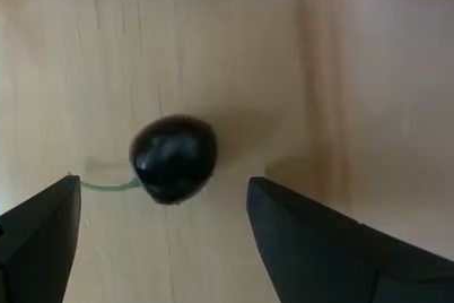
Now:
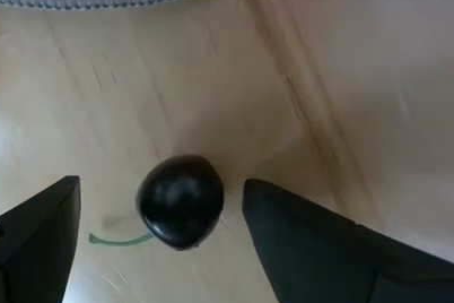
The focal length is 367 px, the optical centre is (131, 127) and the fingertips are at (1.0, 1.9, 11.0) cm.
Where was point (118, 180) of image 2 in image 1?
[112, 126]
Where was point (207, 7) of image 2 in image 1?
out of view
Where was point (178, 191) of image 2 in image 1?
[174, 148]
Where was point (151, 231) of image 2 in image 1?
[139, 181]
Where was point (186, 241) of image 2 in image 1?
[171, 196]
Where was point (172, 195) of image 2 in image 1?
[167, 150]
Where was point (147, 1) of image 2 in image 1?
out of view
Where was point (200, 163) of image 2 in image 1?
[202, 126]
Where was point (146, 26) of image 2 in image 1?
out of view
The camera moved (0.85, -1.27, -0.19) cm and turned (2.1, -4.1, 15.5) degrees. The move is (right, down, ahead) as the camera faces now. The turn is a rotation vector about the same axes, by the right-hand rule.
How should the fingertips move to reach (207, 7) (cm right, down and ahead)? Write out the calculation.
In image 1: out of view, so can't triangulate
Estimated depth ≈ 10.4 cm
Right of the camera = (x − centre x) × depth ÷ focal length = (207 − 131) × 10.4 ÷ 367 = 2.2 cm
Down from the camera = (y − centre y) × depth ÷ focal length = (7 − 127) × 10.4 ÷ 367 = -3.4 cm
From the fingertips = (right, down, depth) − fingertips = (2.2, -3.4, 10.4) − (1.0, 1.9, 11.0) = (1.2, -5.3, -0.6) cm
Between the fingers? no
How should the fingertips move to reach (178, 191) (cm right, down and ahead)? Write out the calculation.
In image 1: (174, 148)
Lens distortion: small
Without the rotation = (174, 148) rotated by (-2.1, 4.1, -15.5) degrees = (207, 146)
Shift in y = 146 − 191 = -45 px
Pixels from centre = 146 − 127 = 19 px
Depth = (focal length × move down − pixels from centre × move ahead) ÷ shift = (367 × (-1.27) − 19 × (-0.19)) ÷ (-45) = (-466.09 − (-3.61)) ÷ (-45) = -462.48 ÷ (-45) = 10.3 cm
Right of the camera = (x − centre x) × depth ÷ focal length = (178 − 131) × 10.3 ÷ 367 = 1.3 cm
Down from the camera = (y − centre y) × depth ÷ focal length = (191 − 127) × 10.3 ÷ 367 = 1.8 cm
From the fingertips = (right, down, depth) − fingertips = (1.3, 1.8, 10.3) − (1.0, 1.9, 11.0) = (0.3, -0.1, -0.7) cm
Between the fingers? yes
